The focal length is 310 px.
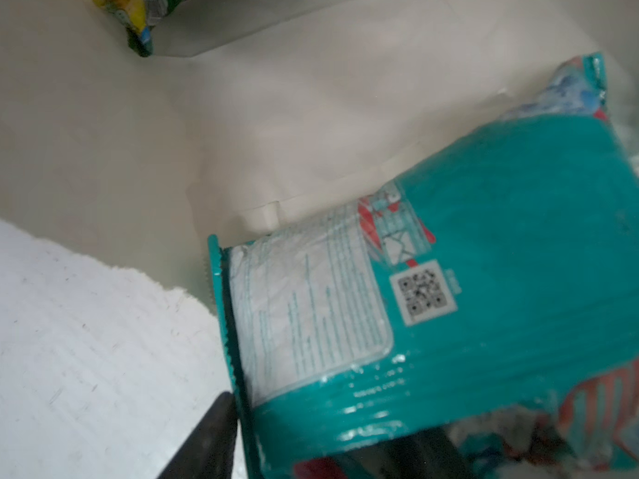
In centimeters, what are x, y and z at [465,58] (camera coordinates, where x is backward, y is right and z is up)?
(-15.2, 7.2, 8.4)

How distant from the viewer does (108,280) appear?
15.7 cm

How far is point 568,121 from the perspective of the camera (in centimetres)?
8.4

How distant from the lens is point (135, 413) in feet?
0.444

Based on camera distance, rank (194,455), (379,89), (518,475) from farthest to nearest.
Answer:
(379,89) > (518,475) > (194,455)

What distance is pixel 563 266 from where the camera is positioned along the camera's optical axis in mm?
70

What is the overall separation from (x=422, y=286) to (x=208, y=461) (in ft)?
0.204

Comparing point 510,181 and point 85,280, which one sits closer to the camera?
point 510,181

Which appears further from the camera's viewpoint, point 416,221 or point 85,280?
point 85,280

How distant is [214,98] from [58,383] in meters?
0.151

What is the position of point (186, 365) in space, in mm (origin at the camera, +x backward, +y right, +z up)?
(-138, -59, -52)

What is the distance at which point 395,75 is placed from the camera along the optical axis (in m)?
0.157

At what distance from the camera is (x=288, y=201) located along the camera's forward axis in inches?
5.78

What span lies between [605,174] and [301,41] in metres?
0.153

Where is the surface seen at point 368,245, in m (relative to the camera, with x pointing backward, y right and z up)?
(-0.082, 0.013, -0.001)

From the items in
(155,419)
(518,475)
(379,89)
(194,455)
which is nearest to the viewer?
(194,455)

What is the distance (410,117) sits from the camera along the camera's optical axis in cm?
14.8

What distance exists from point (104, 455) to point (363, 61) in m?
0.209

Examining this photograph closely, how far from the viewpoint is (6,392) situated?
14.7cm

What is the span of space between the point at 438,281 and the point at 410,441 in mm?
41

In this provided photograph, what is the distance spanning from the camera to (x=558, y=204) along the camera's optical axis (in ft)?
0.247

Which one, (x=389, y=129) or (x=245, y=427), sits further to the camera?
(x=389, y=129)

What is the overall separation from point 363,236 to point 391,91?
10.2cm
